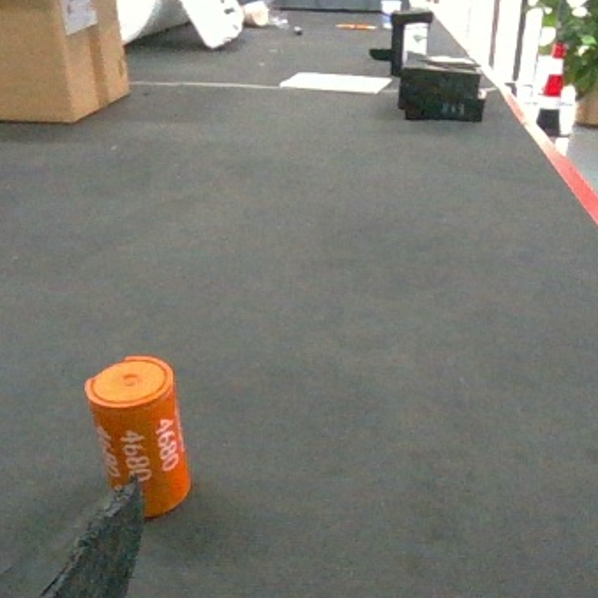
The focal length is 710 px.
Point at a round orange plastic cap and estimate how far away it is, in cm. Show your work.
Position in the image: (140, 380)
Edges: (92, 402), (169, 367)
Apparent span = sqrt((169 - 92)^2 + (402 - 367)^2) = 85 px
Real span ≈ 4.4 cm
Distance = focal length * real span / apparent span = 710 * 4.4 / 85 = 36.8 cm
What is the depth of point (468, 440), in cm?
46.6
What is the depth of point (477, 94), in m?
1.200
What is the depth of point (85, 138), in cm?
108.9
